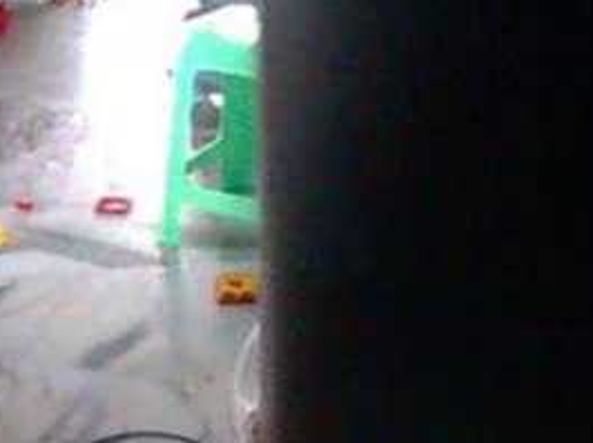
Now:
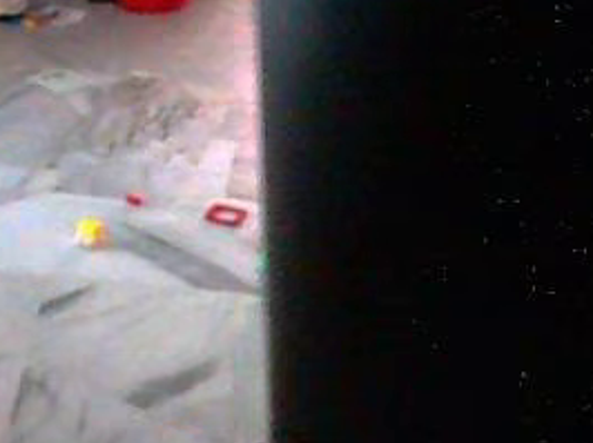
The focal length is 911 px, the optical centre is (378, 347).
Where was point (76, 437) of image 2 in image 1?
[46, 401]
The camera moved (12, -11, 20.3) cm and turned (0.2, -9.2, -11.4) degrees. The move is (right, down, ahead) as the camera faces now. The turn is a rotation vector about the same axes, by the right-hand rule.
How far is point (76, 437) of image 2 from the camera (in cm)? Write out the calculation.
Match in image 1: (46, 401)
Lens distortion: small
Corrected for the turn = (46, 401) rotated by (-0.2, 9.2, 11.4) degrees = (199, 352)
Shift in x = 199 - 76 = 123 px
Pixels from centre = 199 - 378 = -179 px
Depth = (focal length × move right - pixels from centre × move ahead) / shift = (911 × 12 - (-179) × 20.3) / 123 = (10932 - (-3633.7)) / 123 = 14565.7 / 123 = 118.4 cm
